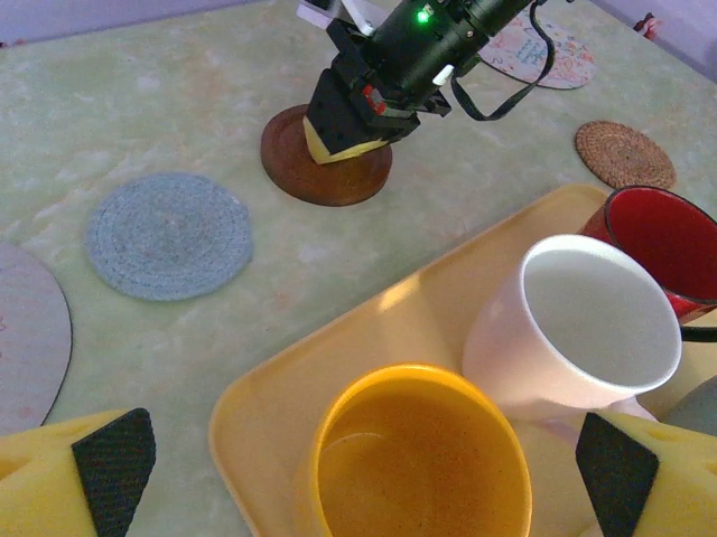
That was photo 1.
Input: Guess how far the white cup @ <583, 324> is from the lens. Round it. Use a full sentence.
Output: From the lens, the white cup @ <583, 324> is about 25 cm away.
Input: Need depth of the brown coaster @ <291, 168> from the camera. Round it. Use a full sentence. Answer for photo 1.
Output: From the lens, the brown coaster @ <291, 168> is about 34 cm away.
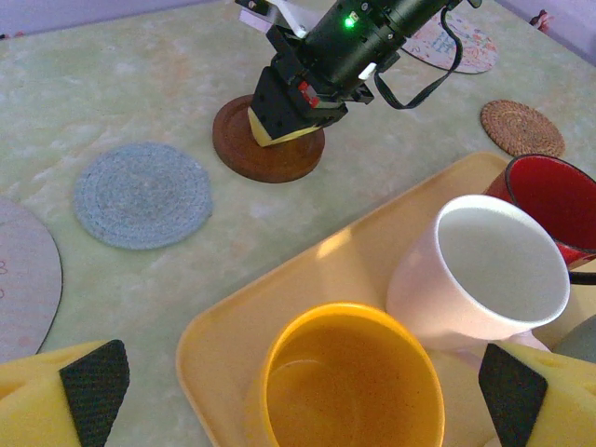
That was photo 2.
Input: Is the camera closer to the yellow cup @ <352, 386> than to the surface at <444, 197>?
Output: yes
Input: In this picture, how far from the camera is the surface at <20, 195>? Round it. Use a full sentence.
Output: The camera sees the surface at <20, 195> at a depth of 28 cm.
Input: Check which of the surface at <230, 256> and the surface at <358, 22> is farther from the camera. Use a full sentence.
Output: Measured from the camera, the farther of the surface at <230, 256> and the surface at <358, 22> is the surface at <230, 256>.
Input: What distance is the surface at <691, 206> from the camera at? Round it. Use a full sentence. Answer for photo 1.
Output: Along the camera's viewing axis, the surface at <691, 206> is 29 cm out.
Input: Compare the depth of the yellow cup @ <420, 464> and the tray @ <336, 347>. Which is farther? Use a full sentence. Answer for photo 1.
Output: Between the tray @ <336, 347> and the yellow cup @ <420, 464>, the one that lies farther from the camera is the tray.
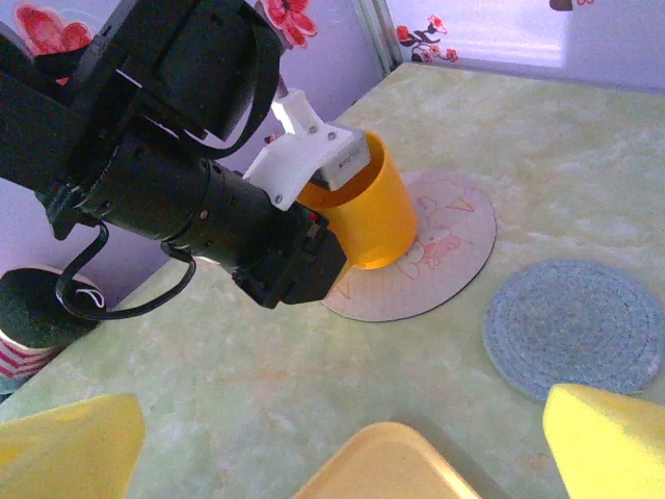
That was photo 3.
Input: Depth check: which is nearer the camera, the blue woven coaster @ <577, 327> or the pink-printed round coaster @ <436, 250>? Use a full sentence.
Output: Of the blue woven coaster @ <577, 327> and the pink-printed round coaster @ <436, 250>, nearest the camera position is the blue woven coaster.
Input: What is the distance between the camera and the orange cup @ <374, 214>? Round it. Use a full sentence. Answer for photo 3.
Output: Measured from the camera, the orange cup @ <374, 214> is 30 cm away.
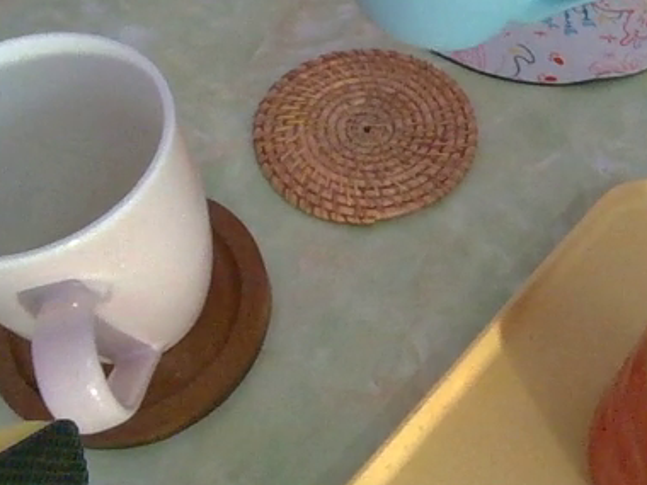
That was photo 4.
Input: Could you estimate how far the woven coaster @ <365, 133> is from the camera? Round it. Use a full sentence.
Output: The woven coaster @ <365, 133> sits 32 cm from the camera.
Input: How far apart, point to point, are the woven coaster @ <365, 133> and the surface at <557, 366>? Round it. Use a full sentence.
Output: The distance separating the woven coaster @ <365, 133> and the surface at <557, 366> is roughly 14 cm.
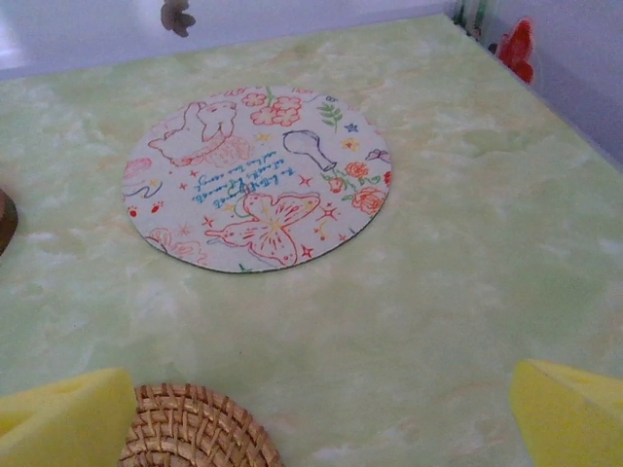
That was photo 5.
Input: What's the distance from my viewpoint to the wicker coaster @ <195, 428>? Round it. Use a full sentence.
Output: As far as I can tell, the wicker coaster @ <195, 428> is 15 cm from the camera.
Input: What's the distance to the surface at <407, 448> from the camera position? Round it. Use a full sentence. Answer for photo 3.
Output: Measured from the camera, the surface at <407, 448> is 26 cm away.
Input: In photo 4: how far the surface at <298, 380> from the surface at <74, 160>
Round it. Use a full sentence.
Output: The Euclidean distance from the surface at <298, 380> to the surface at <74, 160> measures 11 cm.
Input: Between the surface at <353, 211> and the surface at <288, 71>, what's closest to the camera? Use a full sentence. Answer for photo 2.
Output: Of the surface at <353, 211> and the surface at <288, 71>, the one in front from the camera's view is the surface at <288, 71>.
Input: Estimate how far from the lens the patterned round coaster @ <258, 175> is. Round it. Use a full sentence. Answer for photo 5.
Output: From the lens, the patterned round coaster @ <258, 175> is about 24 cm away.
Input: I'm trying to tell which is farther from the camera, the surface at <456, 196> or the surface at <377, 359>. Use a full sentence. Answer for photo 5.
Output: Between the surface at <456, 196> and the surface at <377, 359>, the more distant from the lens is the surface at <456, 196>.
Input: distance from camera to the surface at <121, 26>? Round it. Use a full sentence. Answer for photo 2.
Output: The estimated depth of the surface at <121, 26> from the camera is 42 cm.
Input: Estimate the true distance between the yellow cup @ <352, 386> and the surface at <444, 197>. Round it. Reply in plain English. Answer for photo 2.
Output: Straight-line distance, the yellow cup @ <352, 386> to the surface at <444, 197>: 21 cm.
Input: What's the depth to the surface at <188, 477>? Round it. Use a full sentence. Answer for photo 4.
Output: The range from the camera to the surface at <188, 477> is 25 cm.
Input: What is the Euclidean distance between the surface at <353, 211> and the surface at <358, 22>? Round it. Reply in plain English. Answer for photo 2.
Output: Straight-line distance, the surface at <353, 211> to the surface at <358, 22>: 15 cm.
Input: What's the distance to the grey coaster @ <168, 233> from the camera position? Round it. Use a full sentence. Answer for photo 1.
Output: In camera coordinates, the grey coaster @ <168, 233> has a depth of 30 cm.
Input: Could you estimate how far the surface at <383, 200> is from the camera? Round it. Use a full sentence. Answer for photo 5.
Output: The estimated depth of the surface at <383, 200> from the camera is 22 cm.
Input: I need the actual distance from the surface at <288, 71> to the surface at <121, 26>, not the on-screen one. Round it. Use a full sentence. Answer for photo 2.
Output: The vector from the surface at <288, 71> to the surface at <121, 26> has a length of 27 cm.
